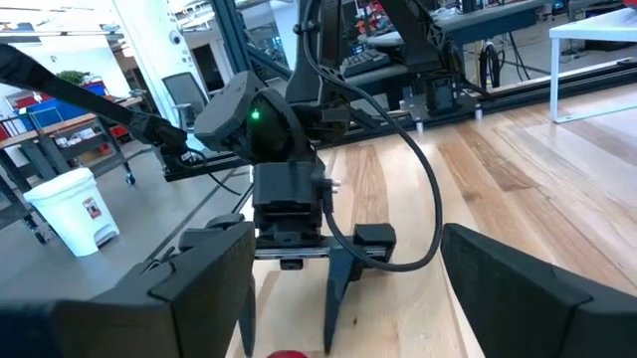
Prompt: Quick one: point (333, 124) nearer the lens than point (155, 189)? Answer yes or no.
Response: yes

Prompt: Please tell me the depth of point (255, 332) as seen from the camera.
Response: 10.2in

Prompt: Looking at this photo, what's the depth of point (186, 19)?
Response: 168.0in

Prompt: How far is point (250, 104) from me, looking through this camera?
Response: 10.8in

